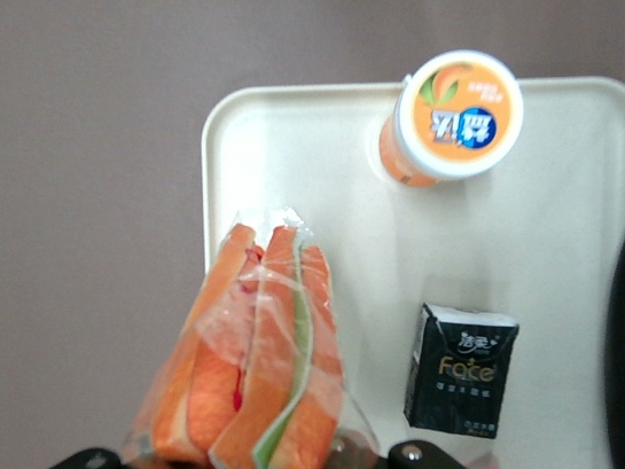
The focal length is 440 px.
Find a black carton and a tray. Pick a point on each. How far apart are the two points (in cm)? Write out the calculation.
Black carton: at (462, 370), depth ≈ 25.4 cm
Tray: at (562, 265), depth ≈ 27.5 cm
Offset in the image plane ≈ 9.4 cm
Depth offset = 27.5 − 25.4 = 2.1 cm
Straight-line distance = √(offset in the image plane² + depth offset²) = √(9.4² + 2.1²) = 9.6 cm
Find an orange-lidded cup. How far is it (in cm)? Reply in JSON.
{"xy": [453, 116], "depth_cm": 19.2}
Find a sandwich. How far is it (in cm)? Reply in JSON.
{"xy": [262, 359], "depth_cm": 12.2}
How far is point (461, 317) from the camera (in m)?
0.26
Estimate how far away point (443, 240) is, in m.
0.28
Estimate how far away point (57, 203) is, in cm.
29.4
